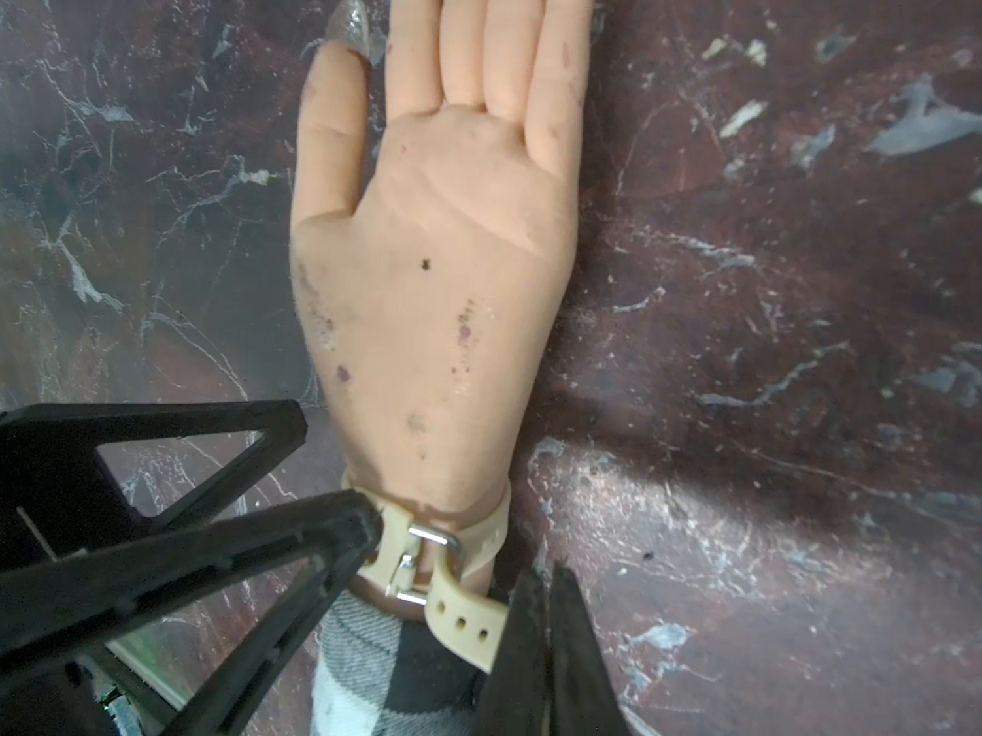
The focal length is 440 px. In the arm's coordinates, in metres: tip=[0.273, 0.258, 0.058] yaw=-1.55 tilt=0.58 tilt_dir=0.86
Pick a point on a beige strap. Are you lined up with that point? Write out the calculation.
Beige strap: at (464, 617)
Spot straight below the gripper: (613, 500)
Gap right in the image ≈ -0.019 m
Gap up in the image ≈ -0.010 m
Image right, in the arm's axes = (cos(yaw), sin(yaw)) = (cos(-1.55), sin(-1.55)) = (0.021, -1.000)
Image up, in the arm's axes = (-sin(yaw), cos(yaw)) = (1.000, 0.021)
Move = gap right × image right + gap up × image up = -0.019 × (0.021, -1.000) + (-0.010) × (1.000, 0.021) = (-0.010, 0.019) m
Target = tip + move = (0.273, 0.258) + (-0.010, 0.019) = (0.263, 0.277) m
Distance to move = √((-0.010)² + 0.019²) = 0.021 m
Lined up (within 0.02 m)? 0.021 ≥ 0.02, so no
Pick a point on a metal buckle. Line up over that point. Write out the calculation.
Metal buckle: at (399, 587)
Spot straight below the gripper: (613, 500)
Gap right in the image ≈ -0.042 m
Gap up in the image ≈ -0.011 m
Image right, in the arm's axes = (cos(yaw), sin(yaw)) = (cos(-1.55), sin(-1.55)) = (0.021, -1.000)
Image up, in the arm's axes = (-sin(yaw), cos(yaw)) = (1.000, 0.021)
Move = gap right × image right + gap up × image up = -0.042 × (0.021, -1.000) + (-0.011) × (1.000, 0.021) = (-0.012, 0.042) m
Target = tip + move = (0.273, 0.258) + (-0.012, 0.042) = (0.261, 0.300) m
Distance to move = √((-0.012)² + 0.042²) = 0.044 m
Lined up before the move (within 0.02 m)? 0.044 ≥ 0.02, so no
